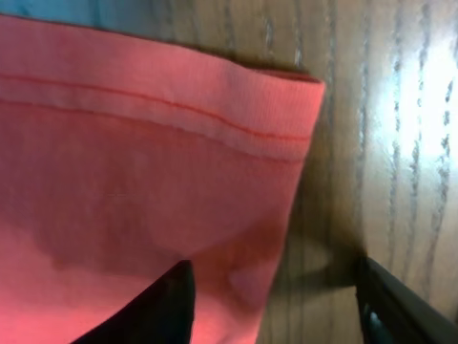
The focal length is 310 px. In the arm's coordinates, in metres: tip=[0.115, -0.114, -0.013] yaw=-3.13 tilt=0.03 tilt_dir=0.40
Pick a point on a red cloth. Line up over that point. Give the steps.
Red cloth: pixel (139, 139)
Spot straight below the gripper: (273, 277)
Error right in the image ≈ -0.034 m
Error up in the image ≈ 0.045 m
Image right, in the arm's axes = (cos(yaw), sin(yaw)) = (cos(-3.13), sin(-3.13)) = (-1.000, -0.012)
Image up, in the arm's axes = (-sin(yaw), cos(yaw)) = (0.012, -1.000)
Move = error right · image right + error up · image up = -0.034 · (-1.000, -0.012) + 0.045 · (0.012, -1.000) = (0.035, -0.045) m
New position = tip + move = (0.115, -0.114) + (0.035, -0.045) = (0.150, -0.159) m
Length of the move = √(0.035² + (-0.045)²) = 0.057 m
Already lined up (within 0.02 m)? 0.057 ≥ 0.02, so no
